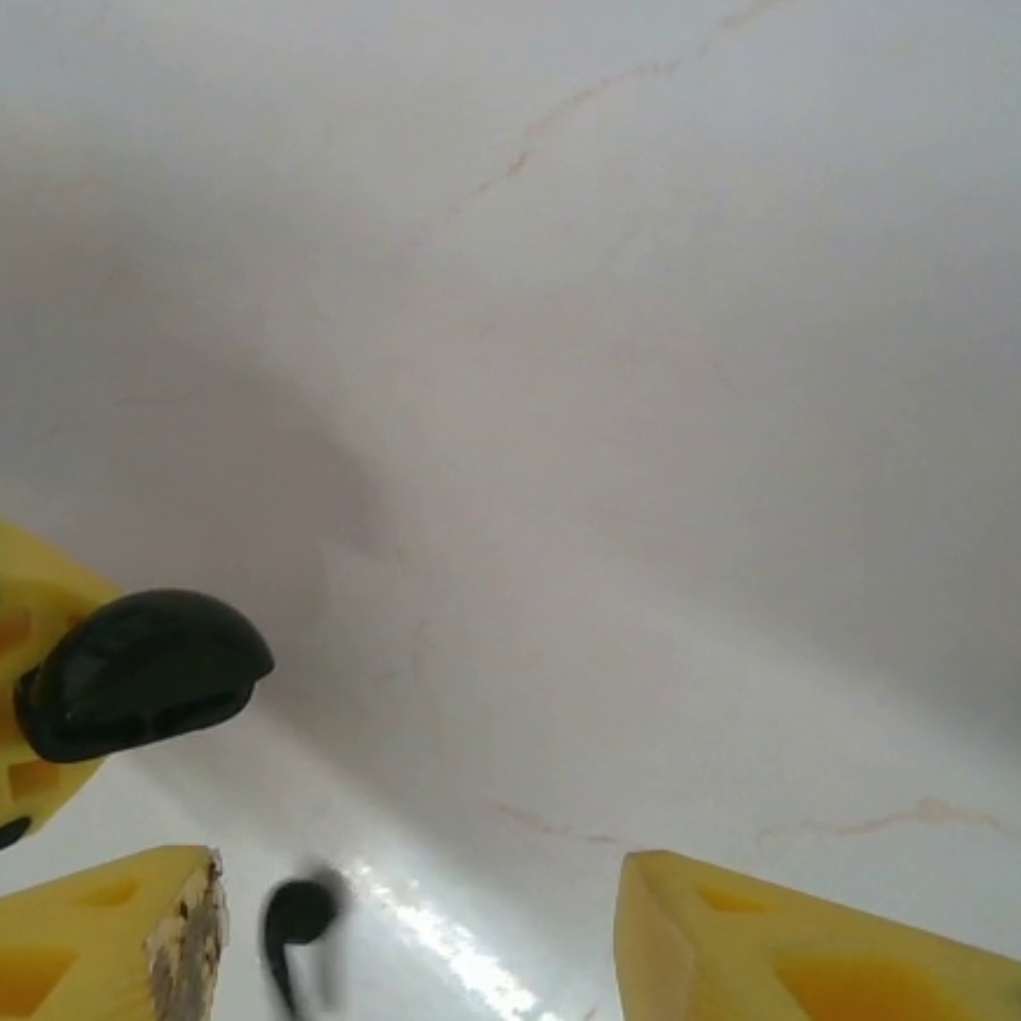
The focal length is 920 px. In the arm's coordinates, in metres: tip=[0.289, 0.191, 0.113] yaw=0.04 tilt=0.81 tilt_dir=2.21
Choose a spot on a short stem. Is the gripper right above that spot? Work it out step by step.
Short stem: pixel (293, 933)
Where the gripper would land: (677, 816)
Gap right in the image ≈ -0.092 m
Gap up in the image ≈ -0.031 m
Image right, in the arm's axes = (cos(yaw), sin(yaw)) = (cos(0.04), sin(0.04)) = (0.999, 0.040)
Image up, in the arm's axes = (-sin(yaw), cos(yaw)) = (-0.040, 0.999)
Move = gap right * image right + gap up * image up = -0.092 * (0.999, 0.040) + (-0.031) * (-0.040, 0.999) = (-0.091, -0.035) m
New position = tip + move = (0.289, 0.191) + (-0.091, -0.035) = (0.198, 0.156) m
Distance to move = sqrt((-0.091)^2 + (-0.035)^2) = 0.097 m
Lined up (within 0.02 m)? 0.097 >= 0.02, so no
